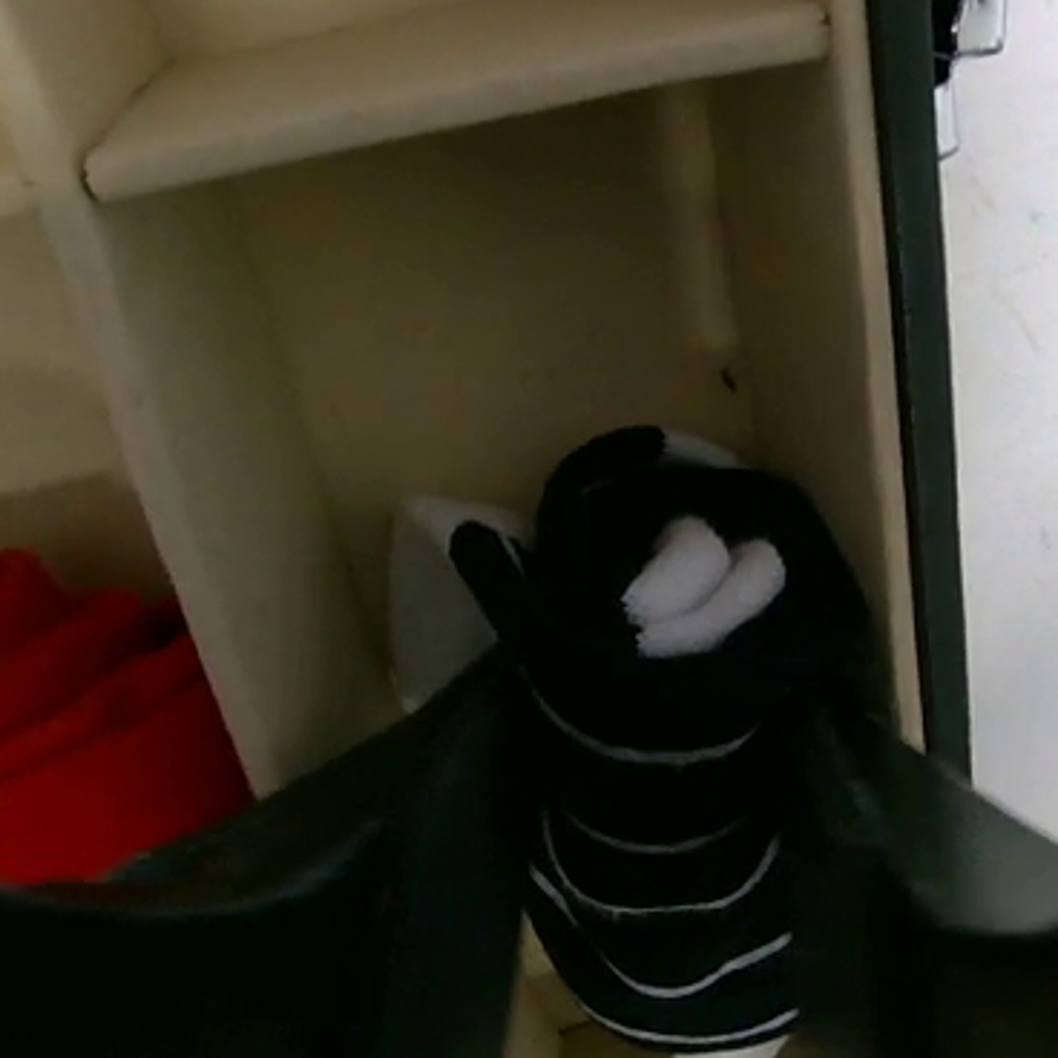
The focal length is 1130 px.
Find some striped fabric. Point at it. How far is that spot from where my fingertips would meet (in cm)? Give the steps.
Where the fingertips would meet: at (655, 656), depth ≈ 14.9 cm
Striped fabric: at (677, 602), depth ≈ 12.0 cm
Ahead = object depth − fingertip depth = 12.0 − 14.9 = -2.9 cm
Right of the fingertips ≈ 0.3 cm
Down from the fingertips ≈ -0.9 cm
Total distance = √(ahead² + right² + down²) = √((-2.9)² + 0.3² + (-0.9)²) = 3.1 cm
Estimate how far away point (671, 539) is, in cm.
12.6
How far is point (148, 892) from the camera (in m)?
0.06
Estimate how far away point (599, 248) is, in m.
0.13
